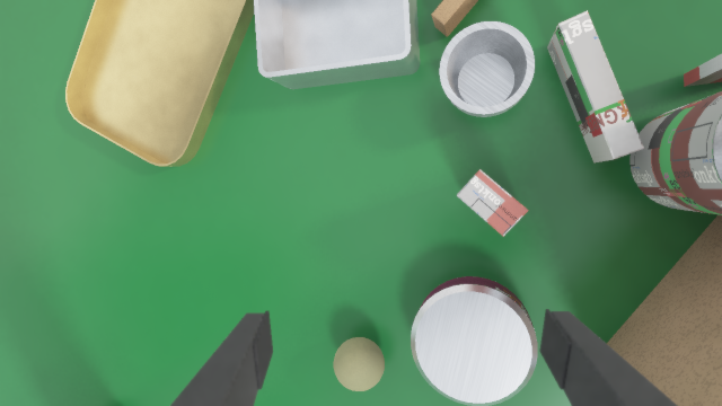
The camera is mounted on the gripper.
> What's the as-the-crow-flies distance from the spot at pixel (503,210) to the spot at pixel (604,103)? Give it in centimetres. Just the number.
8.7
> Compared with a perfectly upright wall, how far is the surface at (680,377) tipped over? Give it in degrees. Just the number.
0
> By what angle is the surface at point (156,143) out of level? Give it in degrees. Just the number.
0
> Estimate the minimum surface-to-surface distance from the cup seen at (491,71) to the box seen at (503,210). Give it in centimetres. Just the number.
3.6
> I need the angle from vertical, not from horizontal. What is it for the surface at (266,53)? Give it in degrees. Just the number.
1
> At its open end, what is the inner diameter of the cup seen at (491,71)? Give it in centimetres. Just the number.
4.9
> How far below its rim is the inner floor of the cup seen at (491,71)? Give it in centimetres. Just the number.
3.8
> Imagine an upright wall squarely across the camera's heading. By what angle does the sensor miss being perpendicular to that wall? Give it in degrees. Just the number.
16
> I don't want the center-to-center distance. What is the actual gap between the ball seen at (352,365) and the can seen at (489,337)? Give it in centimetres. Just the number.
2.6
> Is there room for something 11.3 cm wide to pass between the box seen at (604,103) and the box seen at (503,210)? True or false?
False
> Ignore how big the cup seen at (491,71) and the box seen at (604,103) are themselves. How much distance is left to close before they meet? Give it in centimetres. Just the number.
1.7
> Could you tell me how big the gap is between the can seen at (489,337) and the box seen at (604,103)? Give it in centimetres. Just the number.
10.6
